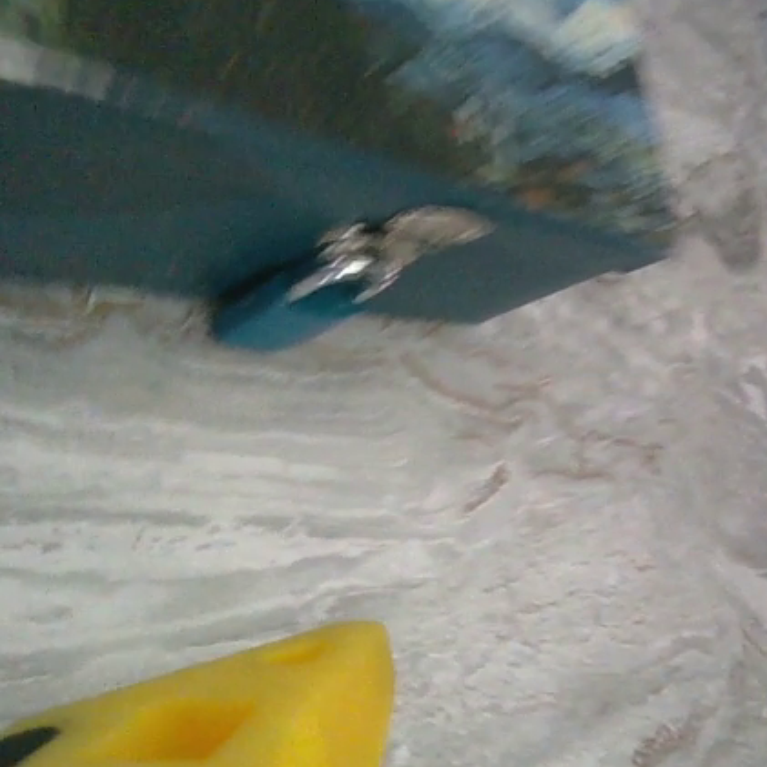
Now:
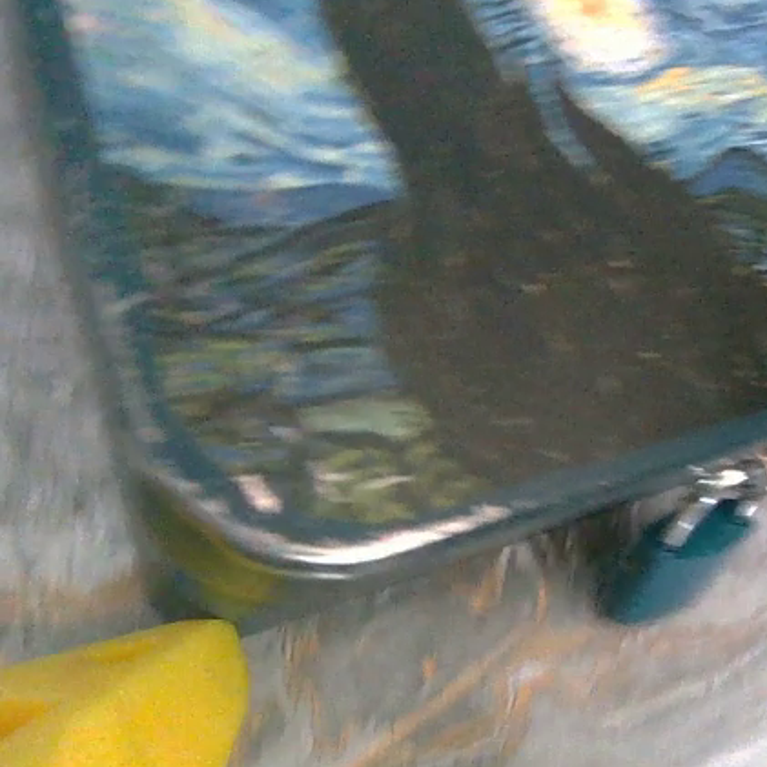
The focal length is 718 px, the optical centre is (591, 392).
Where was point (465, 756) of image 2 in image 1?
[27, 325]
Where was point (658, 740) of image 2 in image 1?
[230, 395]
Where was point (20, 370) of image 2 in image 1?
out of view
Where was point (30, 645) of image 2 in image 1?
out of view
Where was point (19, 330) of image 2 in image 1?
out of view
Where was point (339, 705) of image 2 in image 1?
out of view
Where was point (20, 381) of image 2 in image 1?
out of view
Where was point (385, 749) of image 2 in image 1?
out of view
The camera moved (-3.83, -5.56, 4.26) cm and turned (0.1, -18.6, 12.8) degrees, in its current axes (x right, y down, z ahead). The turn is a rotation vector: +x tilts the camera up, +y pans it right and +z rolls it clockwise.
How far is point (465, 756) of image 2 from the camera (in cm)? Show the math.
Match in image 1: (27, 325)
Lens distortion: too large to triangulate
Depth by eye ≈ 12.1 cm
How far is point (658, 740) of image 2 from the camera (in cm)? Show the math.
Match in image 1: (230, 395)
Lens distortion: small
With the camera's turn undone = (230, 395) rotated by (-0.1, 18.6, -12.8) degrees = (496, 444)
Parallax in y = 444 - 740 = -296 px
Pixels from centre = 444 - 392 = 52 px
Depth = (focal length × move down - pixels from centre × move ahead) / parallax = (718 × (-5.56) - 52 × 4.26) / (-296) = (-3992.08 - 221.52) / (-296) = -4213.6 / (-296) = 14.2 cm
